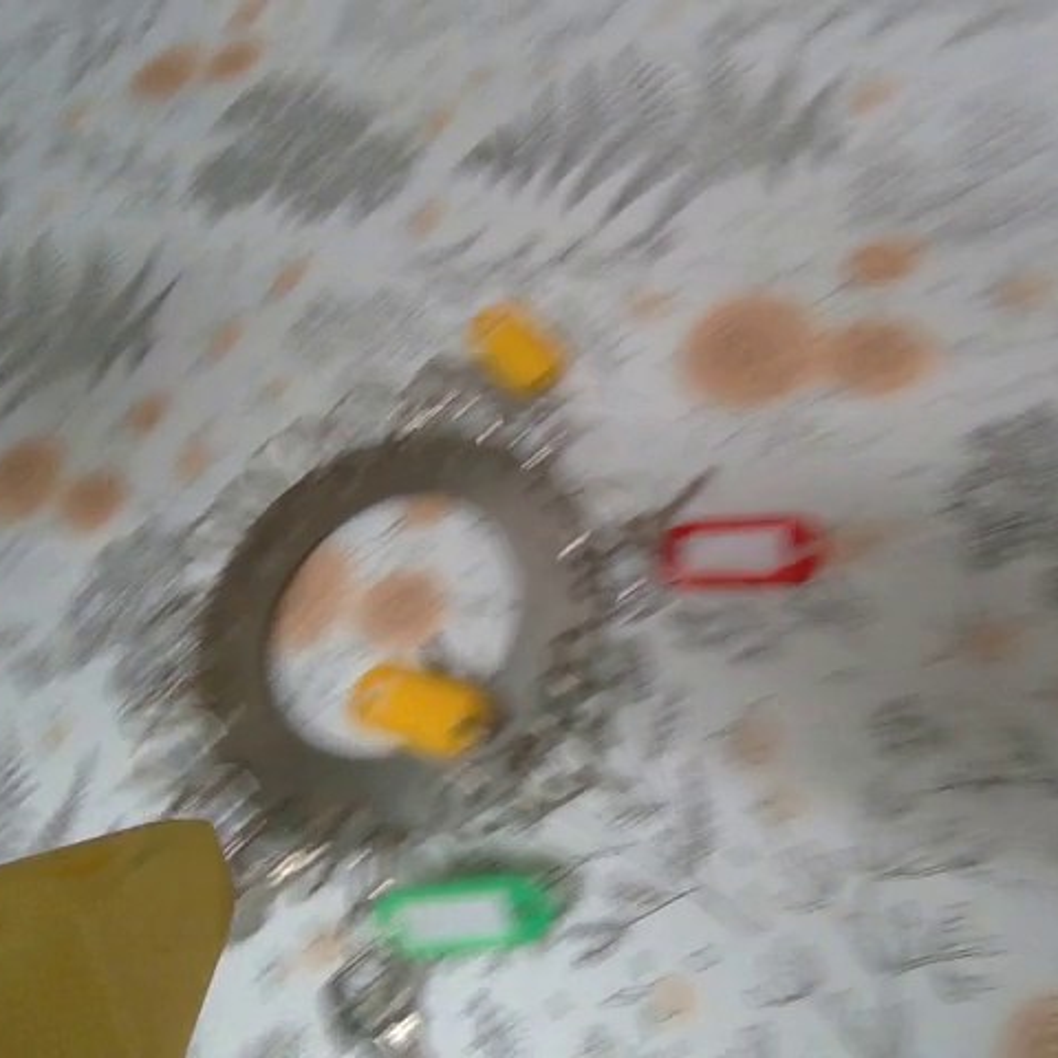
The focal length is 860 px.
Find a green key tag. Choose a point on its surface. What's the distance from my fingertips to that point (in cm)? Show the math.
Where the fingertips would meet: pixel (654, 856), depth ≈ 9.3 cm
Green key tag: pixel (468, 915), depth ≈ 22.6 cm
Ahead = object depth − fingertip depth = 22.6 − 9.3 = 13.3 cm
Right of the fingertips ≈ -4.7 cm
Down from the fingertips ≈ 6.7 cm
Total distance = √(ahead² + right² + down²) = √(13.3² + (-4.7)² + 6.7²) = 15.6 cm
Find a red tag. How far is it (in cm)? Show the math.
Pixel: (772, 549)
Opposite edges: (660, 552), (825, 552)
Size in the image = 825 − 660 = 165 px
Real size ≈ 5.0 cm
Distance = focal length × real size / size in the image = 860 × 5.0 / 165 = 26.1 cm
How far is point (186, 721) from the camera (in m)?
0.278
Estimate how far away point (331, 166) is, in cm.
38.1
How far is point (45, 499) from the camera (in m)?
0.334
